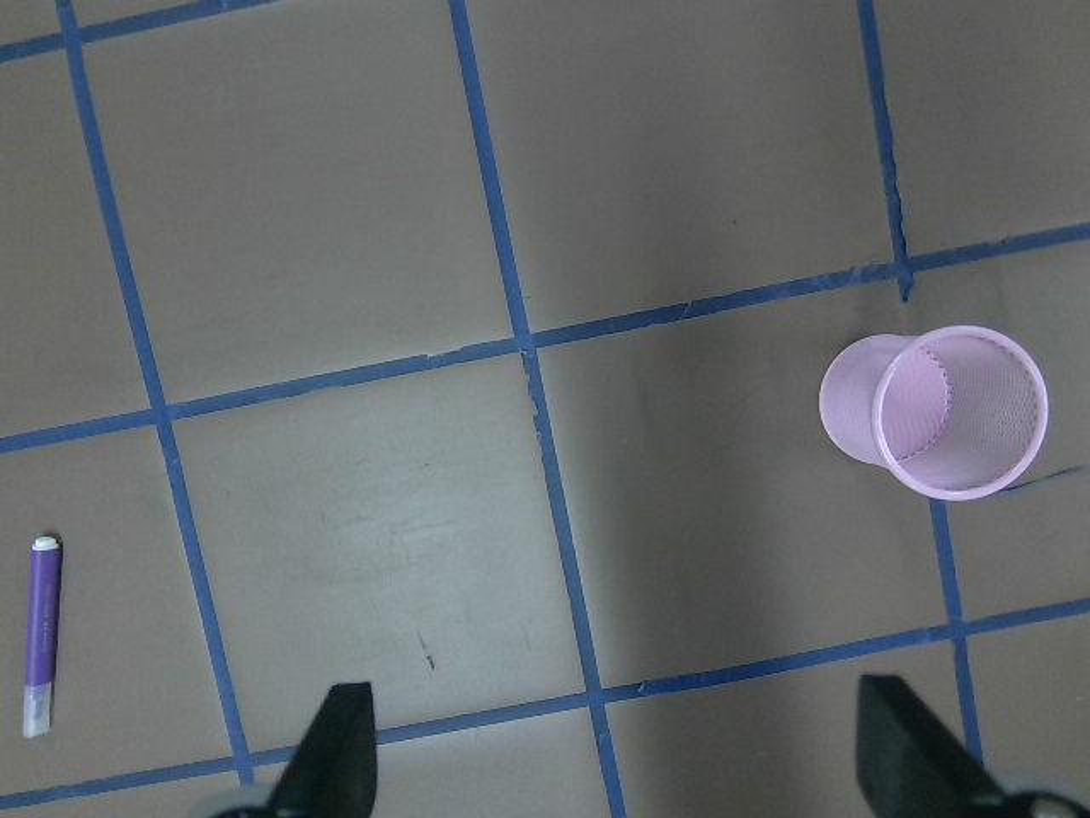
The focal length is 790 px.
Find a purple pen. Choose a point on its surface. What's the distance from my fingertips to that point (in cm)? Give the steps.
Where the fingertips would meet: at (610, 695), depth ≈ 16.0 cm
Purple pen: at (43, 605), depth ≈ 51.4 cm
Ahead = object depth − fingertip depth = 51.4 − 16.0 = 35.4 cm
Right of the fingertips ≈ -34.3 cm
Down from the fingertips ≈ 6.9 cm
Straight-line distance = √(ahead² + right² + down²) = √(35.4² + (-34.3)² + 6.9²) = 49.8 cm
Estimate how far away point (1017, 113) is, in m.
0.486
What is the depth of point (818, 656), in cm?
52.0
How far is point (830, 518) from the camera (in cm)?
51.1
